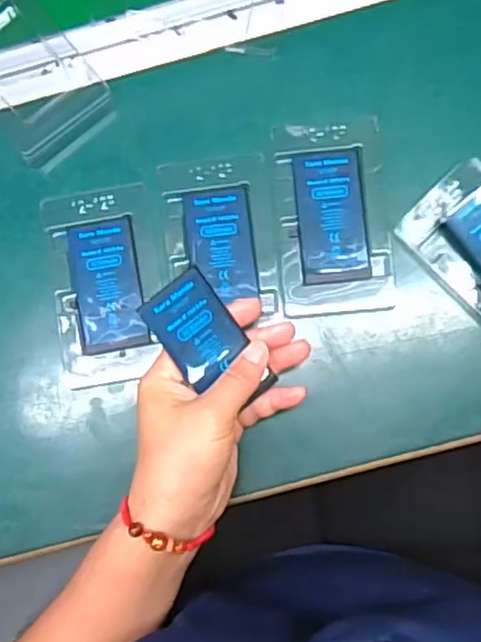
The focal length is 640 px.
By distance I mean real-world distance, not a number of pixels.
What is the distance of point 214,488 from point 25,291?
187 mm

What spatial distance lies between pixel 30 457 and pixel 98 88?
0.825 ft

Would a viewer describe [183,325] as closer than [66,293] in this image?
Yes

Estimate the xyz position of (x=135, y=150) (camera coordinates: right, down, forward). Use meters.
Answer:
(-0.072, -0.116, 0.436)

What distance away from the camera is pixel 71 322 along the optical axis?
416 mm

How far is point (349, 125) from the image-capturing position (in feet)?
1.41

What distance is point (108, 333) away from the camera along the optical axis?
16.46 inches

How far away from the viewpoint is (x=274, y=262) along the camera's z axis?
42.0 cm

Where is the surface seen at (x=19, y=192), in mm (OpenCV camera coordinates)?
(-150, -87, 429)

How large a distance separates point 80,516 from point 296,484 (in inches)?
5.76

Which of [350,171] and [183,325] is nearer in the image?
[183,325]

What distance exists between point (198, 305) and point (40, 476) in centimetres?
16.0

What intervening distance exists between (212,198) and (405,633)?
27.8cm

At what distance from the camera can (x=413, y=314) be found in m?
0.42

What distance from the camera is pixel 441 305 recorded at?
422 millimetres

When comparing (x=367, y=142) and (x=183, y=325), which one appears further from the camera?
(x=367, y=142)

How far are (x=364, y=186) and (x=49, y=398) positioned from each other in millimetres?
250

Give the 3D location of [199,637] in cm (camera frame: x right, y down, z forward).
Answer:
(-2.0, 15.4, 30.4)

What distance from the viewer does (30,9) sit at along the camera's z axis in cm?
44.5

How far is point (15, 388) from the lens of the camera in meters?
0.42

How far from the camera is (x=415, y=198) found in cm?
42.7
